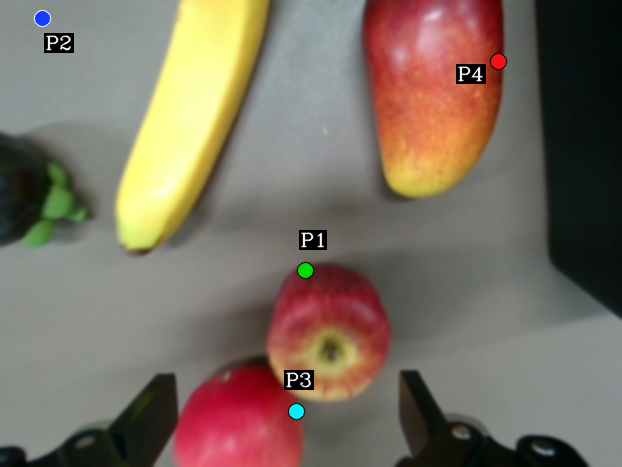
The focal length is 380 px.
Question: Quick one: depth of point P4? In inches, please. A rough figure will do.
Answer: About 6 inches.

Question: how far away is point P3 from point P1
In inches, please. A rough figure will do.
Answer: About 4 inches.

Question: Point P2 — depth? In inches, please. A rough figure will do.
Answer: About 8 inches.

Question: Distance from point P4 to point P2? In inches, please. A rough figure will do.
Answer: About 9 inches.

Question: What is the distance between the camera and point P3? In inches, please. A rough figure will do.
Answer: About 9 inches.

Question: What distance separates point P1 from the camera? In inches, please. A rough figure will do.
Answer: About 9 inches.

